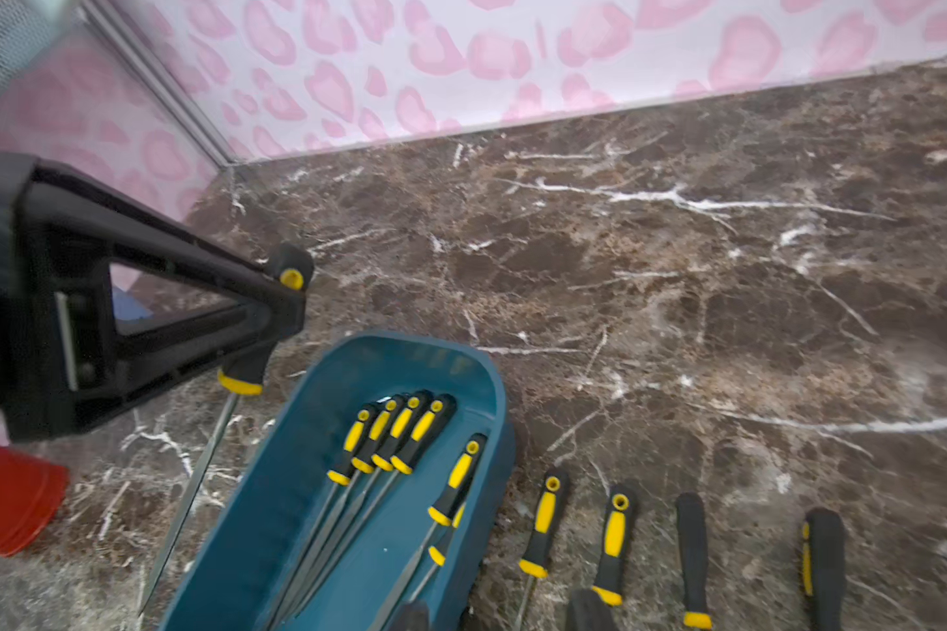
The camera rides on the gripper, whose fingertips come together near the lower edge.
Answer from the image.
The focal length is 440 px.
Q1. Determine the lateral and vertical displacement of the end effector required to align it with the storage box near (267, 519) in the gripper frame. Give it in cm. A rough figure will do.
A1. 15 cm to the left, 13 cm down

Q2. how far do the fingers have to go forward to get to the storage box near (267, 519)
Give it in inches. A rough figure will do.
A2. 7 in

